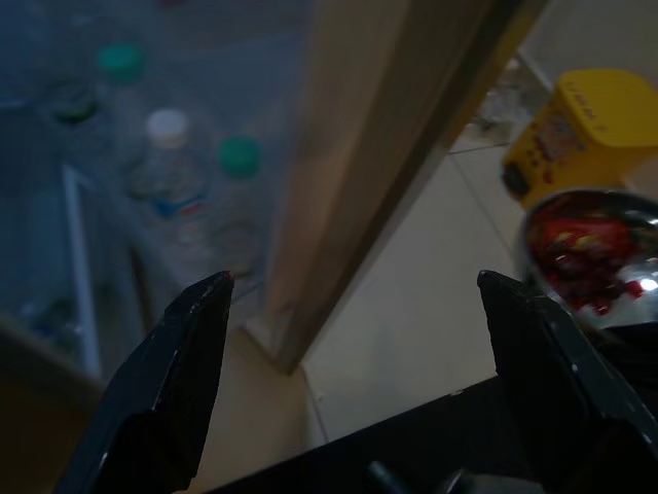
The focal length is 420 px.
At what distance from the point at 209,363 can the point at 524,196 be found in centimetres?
106.4

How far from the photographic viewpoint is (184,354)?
0.240 ft

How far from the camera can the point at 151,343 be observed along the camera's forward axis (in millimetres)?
74

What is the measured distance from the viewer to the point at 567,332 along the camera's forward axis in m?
0.075

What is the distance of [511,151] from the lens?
1.045 m

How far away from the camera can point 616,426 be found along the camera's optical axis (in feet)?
0.203

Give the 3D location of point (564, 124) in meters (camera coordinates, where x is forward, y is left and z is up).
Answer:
(0.880, -0.491, 0.258)

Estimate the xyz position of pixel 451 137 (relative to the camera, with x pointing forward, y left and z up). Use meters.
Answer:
(0.169, -0.048, 0.044)

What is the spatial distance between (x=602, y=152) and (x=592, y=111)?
0.092 m

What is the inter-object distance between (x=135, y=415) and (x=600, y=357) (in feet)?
0.249

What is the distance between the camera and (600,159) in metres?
0.838

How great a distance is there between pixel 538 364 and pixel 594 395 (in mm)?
13

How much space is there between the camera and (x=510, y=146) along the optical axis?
1167 millimetres

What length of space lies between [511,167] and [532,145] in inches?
3.50

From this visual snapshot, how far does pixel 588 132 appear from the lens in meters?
0.832

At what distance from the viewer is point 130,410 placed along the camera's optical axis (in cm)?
6.3

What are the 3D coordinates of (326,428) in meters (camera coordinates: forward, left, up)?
(0.777, 0.011, -0.339)
